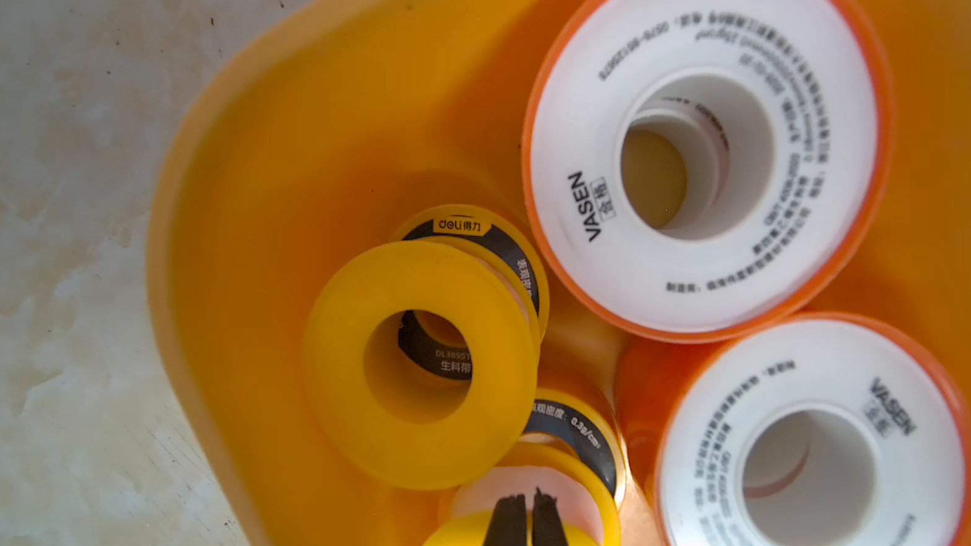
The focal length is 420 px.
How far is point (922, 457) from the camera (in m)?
0.088
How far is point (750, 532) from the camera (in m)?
0.091
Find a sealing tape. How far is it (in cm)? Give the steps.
Location: (718, 54)
Endpoints: (523, 133), (888, 148)
Apparent size = sqrt((888 - 523)^2 + (148 - 133)^2) = 365 px
Actual size ≈ 6.9 cm
Distance = focal length * actual size / apparent size = 420 * 6.9 / 365 = 7.9 cm
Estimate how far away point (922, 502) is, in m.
0.088
